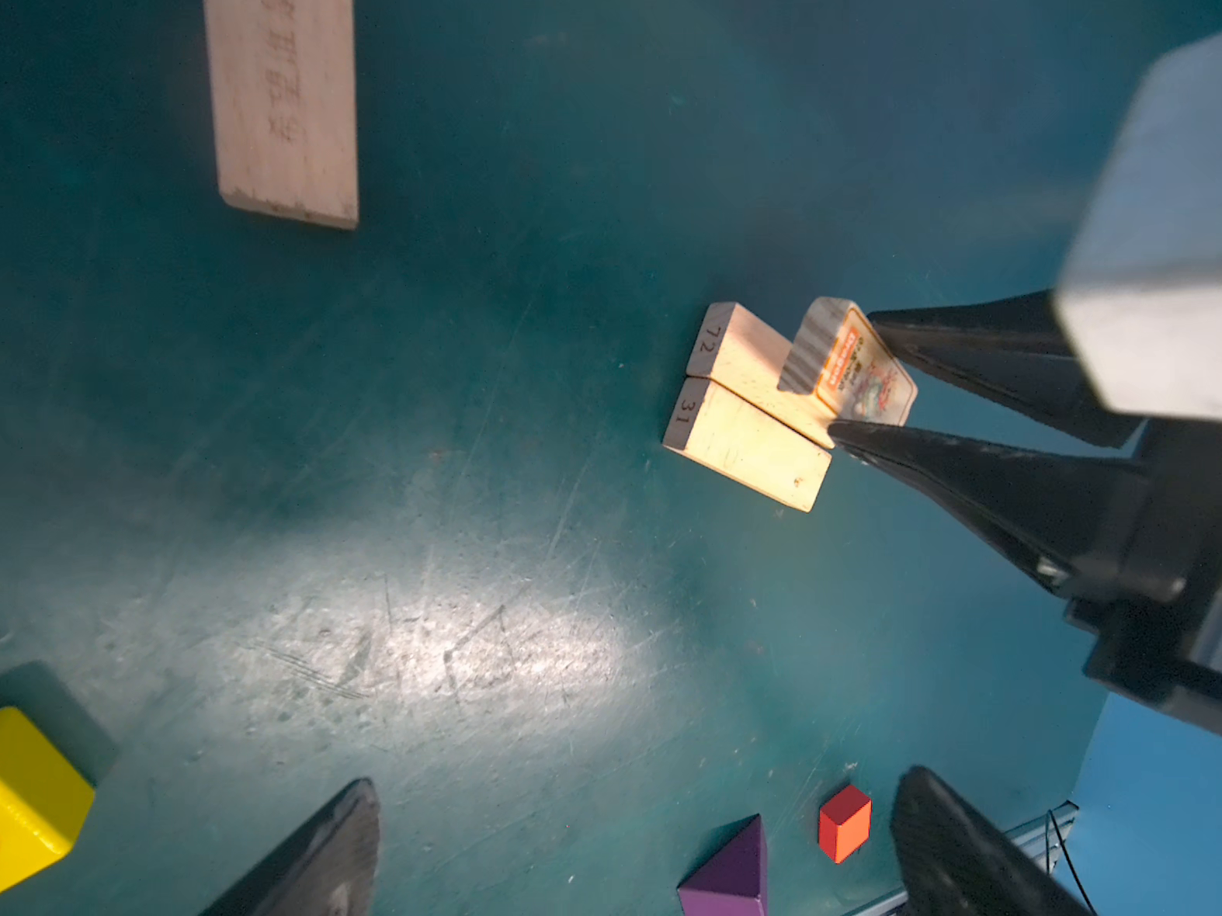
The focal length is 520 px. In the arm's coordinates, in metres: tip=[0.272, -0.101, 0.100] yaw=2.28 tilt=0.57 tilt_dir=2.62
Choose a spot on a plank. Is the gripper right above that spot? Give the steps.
Plank: pixel (279, 31)
Spot straight below the gripper: (481, 593)
Gap right in the picture ~ -0.034 m
Gap up in the picture ~ 0.128 m
Picture right, in the arm's axes = (cos(yaw), sin(yaw)) = (cos(2.28), sin(2.28)) = (-0.651, 0.759)
Picture up, in the arm's axes = (-sin(yaw), cos(yaw)) = (-0.759, -0.651)
Move = gap right * picture right + gap up * picture up = -0.034 * (-0.651, 0.759) + 0.128 * (-0.759, -0.651) = (-0.075, -0.109) m
Goal = tip + move = (0.272, -0.101) + (-0.075, -0.109) = (0.197, -0.210) m
Distance to move = sqrt((-0.075)**2 + (-0.109)**2) = 0.132 m
Lined up (within 0.02 m)? 0.132 >= 0.02, so no
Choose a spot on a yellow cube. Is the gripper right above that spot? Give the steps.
Yellow cube: pixel (26, 820)
Spot straight below the gripper: (481, 593)
Gap right in the picture ~ -0.101 m
Gap up in the picture ~ -0.015 m
Picture right, in the arm's axes = (cos(yaw), sin(yaw)) = (cos(2.28), sin(2.28)) = (-0.651, 0.759)
Picture up, in the arm's axes = (-sin(yaw), cos(yaw)) = (-0.759, -0.651)
Move = gap right * picture right + gap up * picture up = -0.101 * (-0.651, 0.759) + (-0.015) * (-0.759, -0.651) = (0.077, -0.067) m
Goal = tip + move = (0.272, -0.101) + (0.077, -0.067) = (0.349, -0.168) m
Distance to move = sqrt(0.077**2 + (-0.067)**2) = 0.102 m
Lined up (within 0.02 m)? 0.102 >= 0.02, so no
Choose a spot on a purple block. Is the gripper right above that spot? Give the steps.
Purple block: pixel (724, 888)
Spot straight below the gripper: (481, 593)
Gap right in the picture ~ 0.106 m
Gap up in the picture ~ -0.173 m
Picture right, in the arm's axes = (cos(yaw), sin(yaw)) = (cos(2.28), sin(2.28)) = (-0.651, 0.759)
Picture up, in the arm's axes = (-sin(yaw), cos(yaw)) = (-0.759, -0.651)
Move = gap right * picture right + gap up * picture up = 0.106 * (-0.651, 0.759) + (-0.173) * (-0.759, -0.651) = (0.062, 0.193) m
Goal = tip + move = (0.272, -0.101) + (0.062, 0.193) = (0.334, 0.092) m
Distance to move = sqrt(0.062**2 + 0.193**2) = 0.203 m
Lined up (within 0.02 m)? 0.203 >= 0.02, so no
